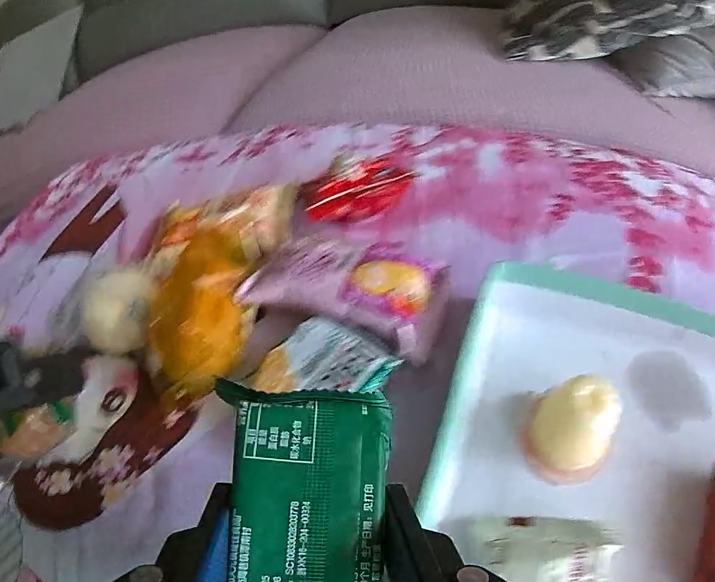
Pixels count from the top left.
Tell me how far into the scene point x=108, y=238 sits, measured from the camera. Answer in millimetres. Roughly 330 mm.
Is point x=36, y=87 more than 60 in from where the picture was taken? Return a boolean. False
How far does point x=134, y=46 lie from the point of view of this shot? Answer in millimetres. Roughly 906 mm.
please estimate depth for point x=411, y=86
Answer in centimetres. Roughly 44.3 cm.
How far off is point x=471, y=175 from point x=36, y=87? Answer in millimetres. Roughly 1280 mm.
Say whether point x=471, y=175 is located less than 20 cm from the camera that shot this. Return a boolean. False
